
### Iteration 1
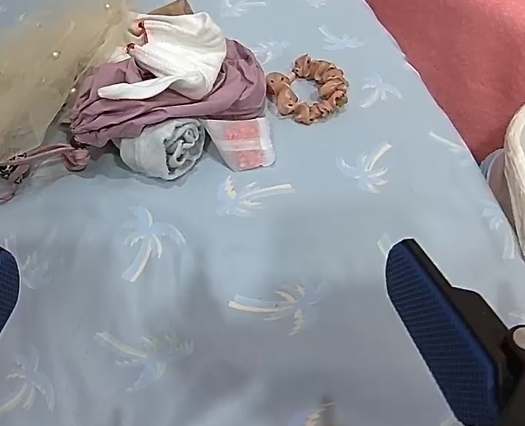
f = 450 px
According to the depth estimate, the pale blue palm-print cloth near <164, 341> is 24.8 cm from the camera.

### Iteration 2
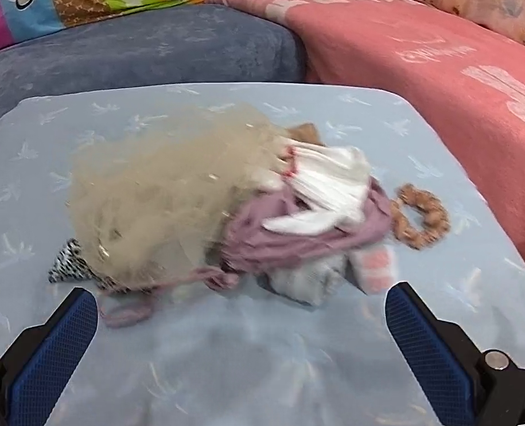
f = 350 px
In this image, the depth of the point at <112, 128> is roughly 42.0 cm.
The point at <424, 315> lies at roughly 9.1 cm from the camera.
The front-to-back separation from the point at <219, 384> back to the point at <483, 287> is 6.1 cm.

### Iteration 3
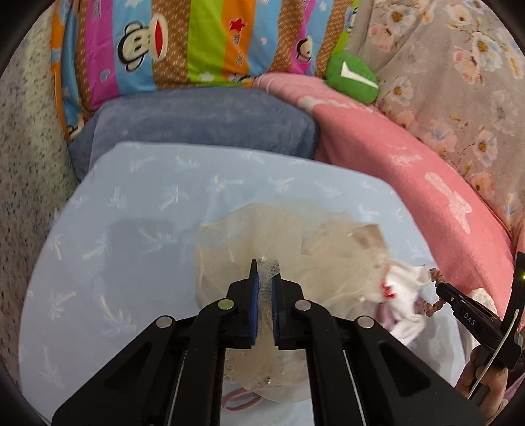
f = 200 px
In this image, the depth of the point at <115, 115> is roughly 40.6 cm.
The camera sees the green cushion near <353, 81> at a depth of 89.1 cm.

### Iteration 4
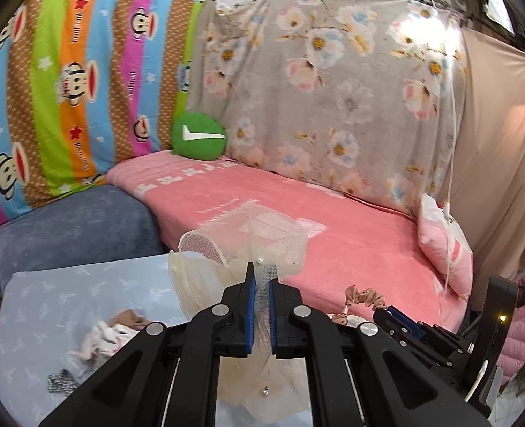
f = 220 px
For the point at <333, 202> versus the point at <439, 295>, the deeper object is the point at <333, 202>.
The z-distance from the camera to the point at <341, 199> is 97.6 cm.
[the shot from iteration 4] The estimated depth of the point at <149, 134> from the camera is 102.1 cm.

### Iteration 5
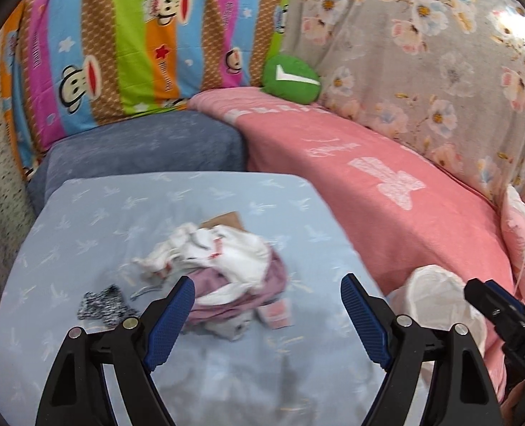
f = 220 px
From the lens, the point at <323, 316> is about 26.9 cm away.
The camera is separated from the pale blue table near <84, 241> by 28.6 cm.
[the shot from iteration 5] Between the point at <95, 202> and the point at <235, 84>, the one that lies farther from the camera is the point at <235, 84>.
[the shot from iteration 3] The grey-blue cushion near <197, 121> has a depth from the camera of 45.2 cm.
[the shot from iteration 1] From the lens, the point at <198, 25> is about 29.9 cm away.
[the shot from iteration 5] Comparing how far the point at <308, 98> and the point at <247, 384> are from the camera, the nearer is the point at <247, 384>.
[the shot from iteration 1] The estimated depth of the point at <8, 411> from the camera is 21.0 cm.
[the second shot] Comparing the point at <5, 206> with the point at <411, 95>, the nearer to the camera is the point at <5, 206>.
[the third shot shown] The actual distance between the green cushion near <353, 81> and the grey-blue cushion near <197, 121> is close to 95.8 cm.
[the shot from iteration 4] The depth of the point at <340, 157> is 97.4 cm.
